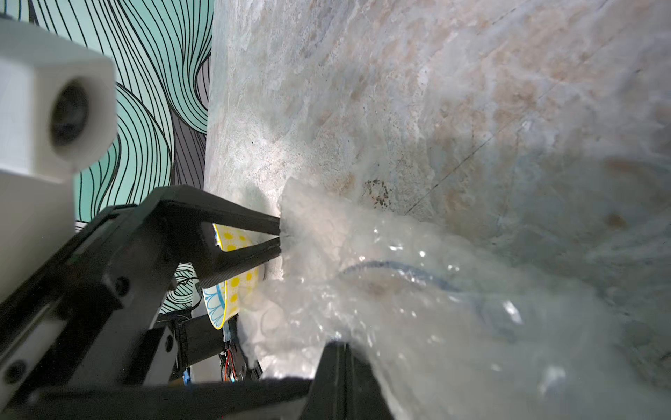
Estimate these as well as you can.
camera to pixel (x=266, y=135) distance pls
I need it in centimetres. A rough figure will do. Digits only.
27

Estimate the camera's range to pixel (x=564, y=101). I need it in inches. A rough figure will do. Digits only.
3

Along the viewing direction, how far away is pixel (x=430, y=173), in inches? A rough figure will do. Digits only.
5

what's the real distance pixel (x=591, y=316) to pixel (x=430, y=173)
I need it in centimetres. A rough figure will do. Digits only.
8

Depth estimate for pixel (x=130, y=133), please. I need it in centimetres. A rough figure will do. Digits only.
46

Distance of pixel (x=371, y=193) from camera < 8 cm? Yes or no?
No.

